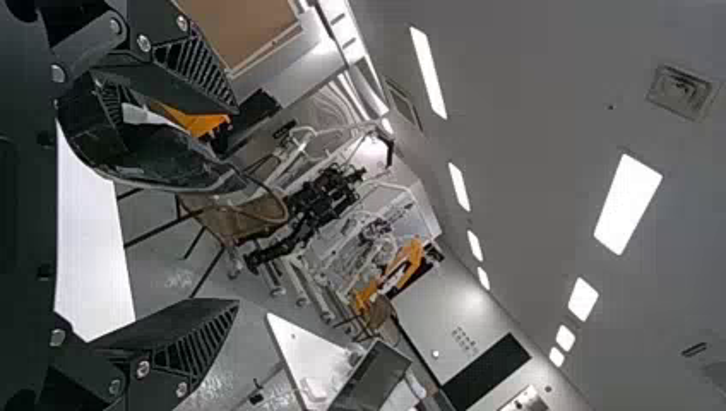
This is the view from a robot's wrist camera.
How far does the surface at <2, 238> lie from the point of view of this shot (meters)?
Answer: About 0.077 m
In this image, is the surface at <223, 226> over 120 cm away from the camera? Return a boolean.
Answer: True
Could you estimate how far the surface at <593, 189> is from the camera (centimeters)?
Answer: About 308.7 cm
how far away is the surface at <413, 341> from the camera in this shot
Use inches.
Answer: About 304.7 in
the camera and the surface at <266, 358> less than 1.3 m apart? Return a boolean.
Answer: False
